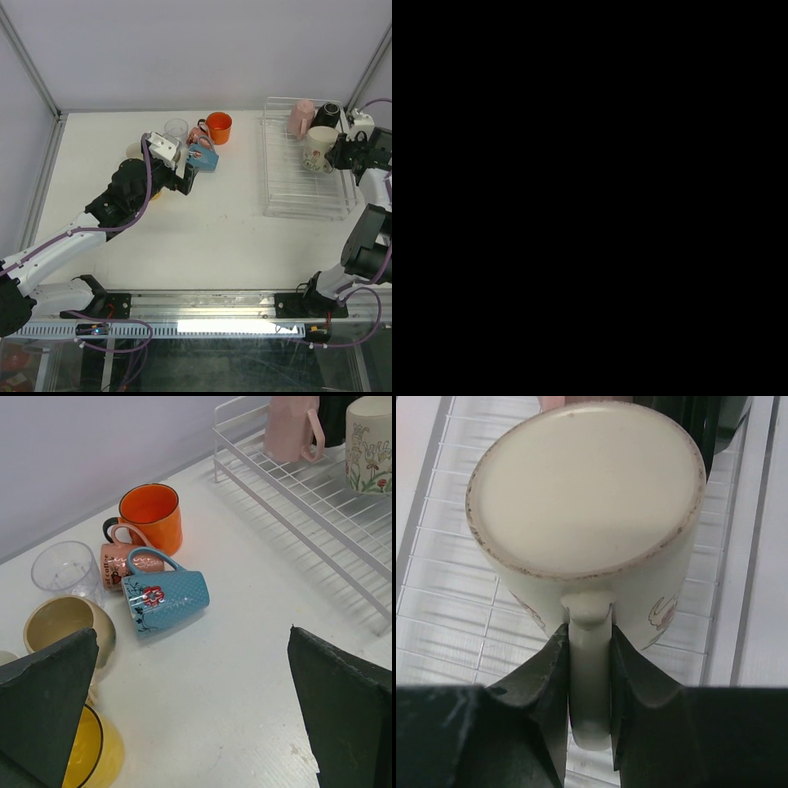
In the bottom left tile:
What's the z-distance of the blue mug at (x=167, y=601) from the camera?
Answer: Estimated at 39.5 cm.
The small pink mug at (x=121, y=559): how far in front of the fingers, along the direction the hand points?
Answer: 23.8 cm from the fingertips.
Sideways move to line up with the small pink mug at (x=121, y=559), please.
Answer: Close to 10.2 cm left.
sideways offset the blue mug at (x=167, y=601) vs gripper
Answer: 3.3 cm left to line up with the blue mug at (x=167, y=601).
